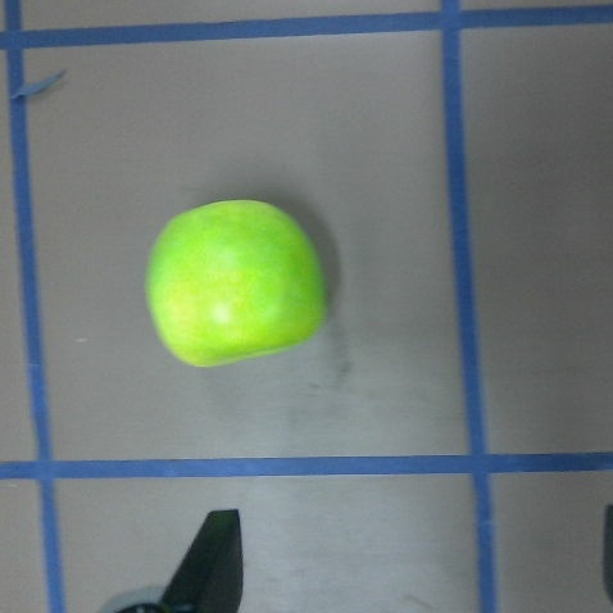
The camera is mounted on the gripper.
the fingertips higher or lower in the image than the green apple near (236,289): Lower.
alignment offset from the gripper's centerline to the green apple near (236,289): Left by 7.1 centimeters, up by 5.5 centimeters.
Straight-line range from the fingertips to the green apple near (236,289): 13.2 centimeters.
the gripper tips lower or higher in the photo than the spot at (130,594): Higher.
